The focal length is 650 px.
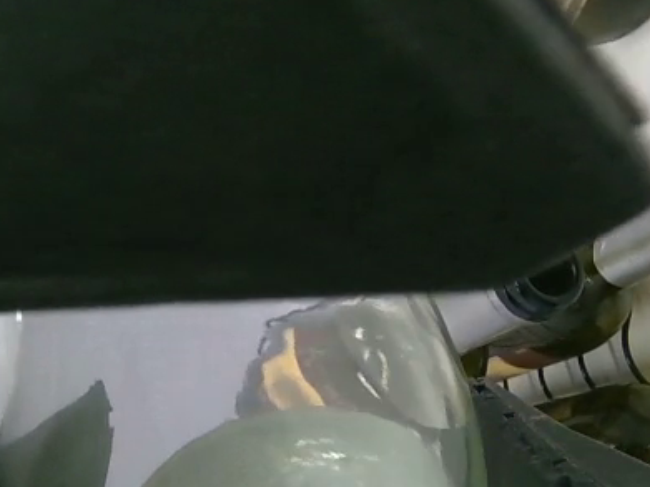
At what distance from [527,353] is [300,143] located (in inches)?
12.92

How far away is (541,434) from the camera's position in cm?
10.4

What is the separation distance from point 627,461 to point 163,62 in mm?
88

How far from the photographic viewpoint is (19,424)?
0.109 meters

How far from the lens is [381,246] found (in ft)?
0.147

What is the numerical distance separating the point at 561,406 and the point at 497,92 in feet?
1.094

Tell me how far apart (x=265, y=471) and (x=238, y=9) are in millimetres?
94

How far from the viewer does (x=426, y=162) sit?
0.041m

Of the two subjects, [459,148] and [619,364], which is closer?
[459,148]

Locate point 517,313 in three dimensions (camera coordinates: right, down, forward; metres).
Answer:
(0.062, 0.023, 0.209)

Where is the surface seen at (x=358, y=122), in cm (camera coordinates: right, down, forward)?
(0.2, -0.7, 3.9)

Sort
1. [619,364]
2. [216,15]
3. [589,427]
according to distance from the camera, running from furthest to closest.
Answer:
[619,364], [589,427], [216,15]

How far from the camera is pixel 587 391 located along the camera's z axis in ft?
1.091

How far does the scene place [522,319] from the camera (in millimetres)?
212

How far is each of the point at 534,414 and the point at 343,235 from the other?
85mm

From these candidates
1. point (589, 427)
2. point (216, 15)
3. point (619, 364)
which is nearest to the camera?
point (216, 15)

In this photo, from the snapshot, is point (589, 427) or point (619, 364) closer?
point (589, 427)

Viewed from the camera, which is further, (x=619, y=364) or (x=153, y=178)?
(x=619, y=364)

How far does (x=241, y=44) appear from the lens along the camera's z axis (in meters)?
0.036

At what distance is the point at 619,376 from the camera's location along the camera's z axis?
1.142ft

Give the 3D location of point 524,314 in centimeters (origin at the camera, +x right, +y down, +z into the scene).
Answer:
(6.4, 2.3, 20.8)

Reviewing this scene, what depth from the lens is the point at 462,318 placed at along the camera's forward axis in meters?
0.236
